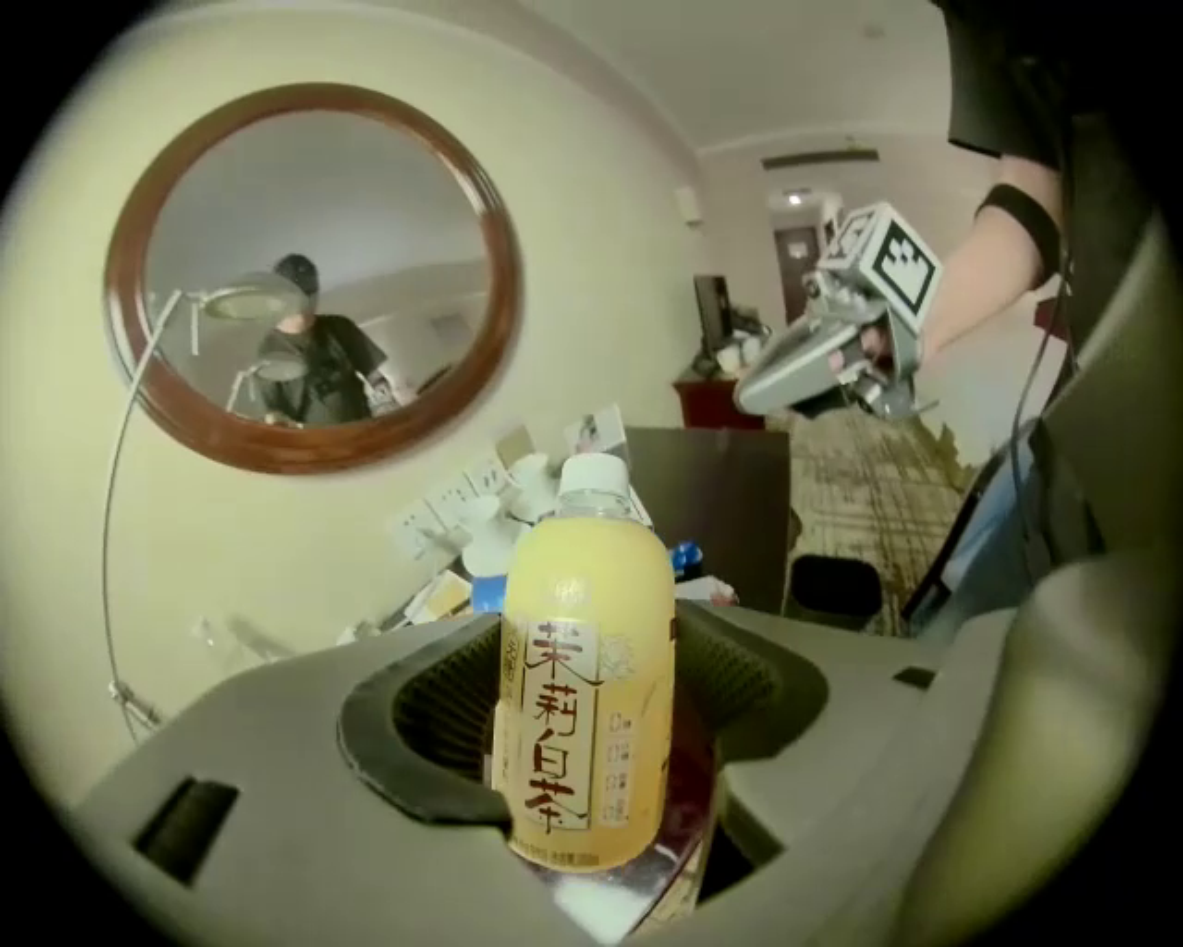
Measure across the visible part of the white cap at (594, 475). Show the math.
Actual span ≈ 2.9 cm
Edges: (561, 474), (627, 476)
Span in the image = √((627 − 561)² + (476 − 474)²) = 66 px
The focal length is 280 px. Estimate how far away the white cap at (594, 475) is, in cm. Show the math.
Depth = focal length × actual span ÷ span in the image = 280 × 2.9 ÷ 66 = 12.3 cm
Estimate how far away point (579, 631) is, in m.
0.086
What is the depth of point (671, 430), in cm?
77.2
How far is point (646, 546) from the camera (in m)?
0.102
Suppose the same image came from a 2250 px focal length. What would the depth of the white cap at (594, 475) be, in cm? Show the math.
Depth = focal length × actual span ÷ span in the image = 2250 × 2.9 ÷ 66 = 98.9 cm
